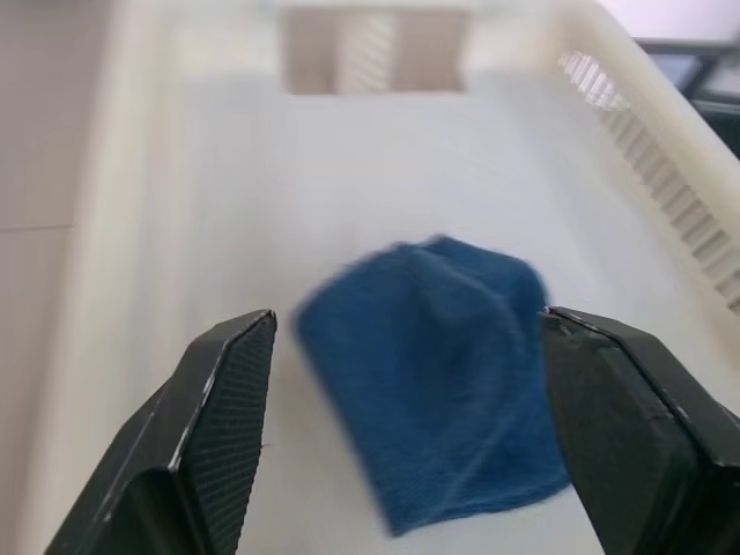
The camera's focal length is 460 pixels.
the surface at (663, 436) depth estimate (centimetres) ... 6.0
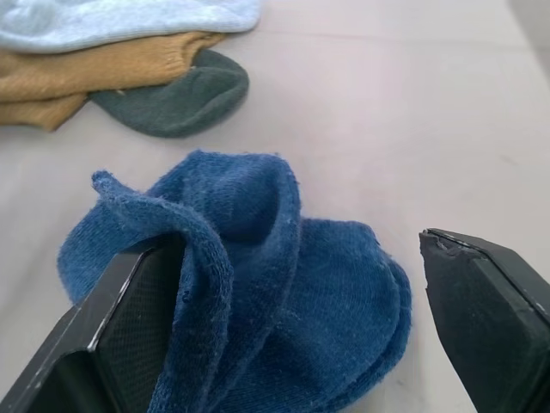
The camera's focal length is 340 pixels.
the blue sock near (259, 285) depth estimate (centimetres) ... 9.7
